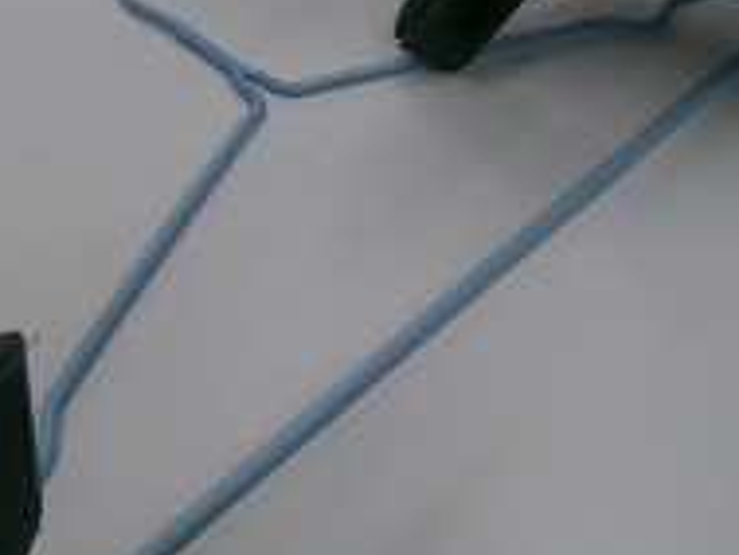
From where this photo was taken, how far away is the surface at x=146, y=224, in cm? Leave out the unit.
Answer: 25
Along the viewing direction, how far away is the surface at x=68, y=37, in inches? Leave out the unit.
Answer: 12
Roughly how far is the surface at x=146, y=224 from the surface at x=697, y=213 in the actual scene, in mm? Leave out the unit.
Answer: 171
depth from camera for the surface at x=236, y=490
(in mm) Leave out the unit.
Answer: 200
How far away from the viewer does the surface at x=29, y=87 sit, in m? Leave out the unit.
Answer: 0.29
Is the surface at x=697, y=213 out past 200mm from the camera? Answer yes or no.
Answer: Yes.
